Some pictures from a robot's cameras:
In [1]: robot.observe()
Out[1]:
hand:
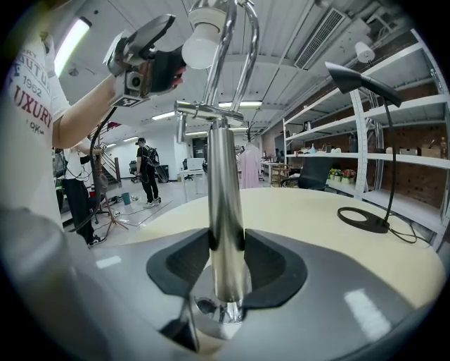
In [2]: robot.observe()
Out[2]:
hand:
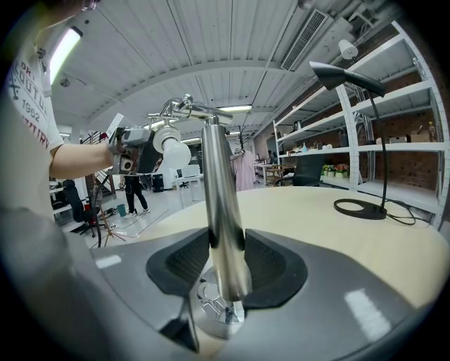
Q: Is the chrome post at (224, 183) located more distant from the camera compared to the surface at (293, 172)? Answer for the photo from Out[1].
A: No
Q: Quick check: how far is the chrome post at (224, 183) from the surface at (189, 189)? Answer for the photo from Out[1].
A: About 12.0 ft
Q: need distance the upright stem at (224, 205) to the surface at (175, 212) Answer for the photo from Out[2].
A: About 8.7 ft
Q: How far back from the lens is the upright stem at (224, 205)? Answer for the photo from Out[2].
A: About 0.3 ft
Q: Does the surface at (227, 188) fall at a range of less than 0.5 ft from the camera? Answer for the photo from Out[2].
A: Yes
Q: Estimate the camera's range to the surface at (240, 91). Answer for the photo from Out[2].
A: About 7.7 ft
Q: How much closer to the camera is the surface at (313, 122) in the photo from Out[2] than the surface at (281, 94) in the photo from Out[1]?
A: 2.1 ft
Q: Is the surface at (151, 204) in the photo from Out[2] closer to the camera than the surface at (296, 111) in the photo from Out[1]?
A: No
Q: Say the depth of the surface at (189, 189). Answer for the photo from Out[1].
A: About 11.5 ft
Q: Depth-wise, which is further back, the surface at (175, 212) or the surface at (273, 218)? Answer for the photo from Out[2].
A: The surface at (175, 212)
